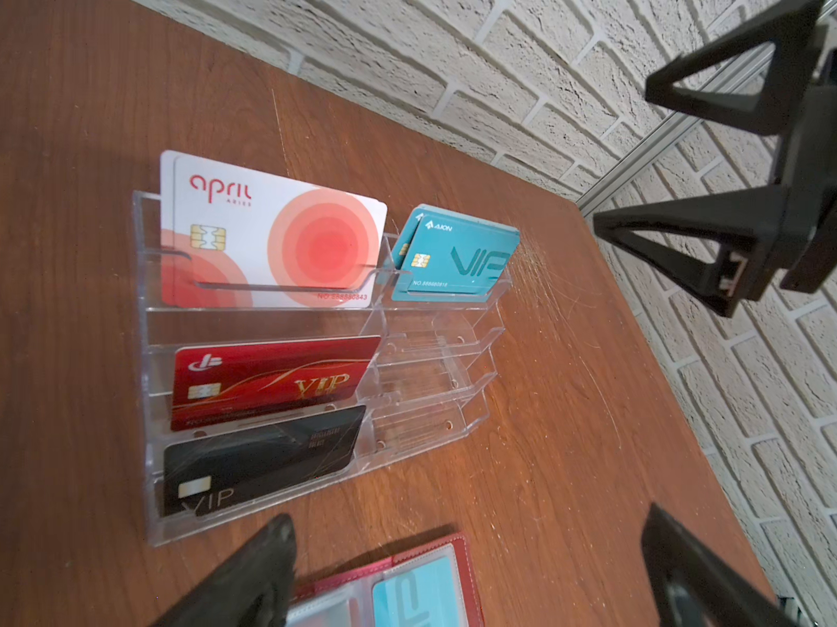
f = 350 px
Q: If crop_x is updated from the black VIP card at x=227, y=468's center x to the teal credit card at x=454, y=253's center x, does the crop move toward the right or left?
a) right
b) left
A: a)
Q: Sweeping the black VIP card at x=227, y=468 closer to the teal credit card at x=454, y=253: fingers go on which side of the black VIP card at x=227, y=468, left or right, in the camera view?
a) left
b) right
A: a)
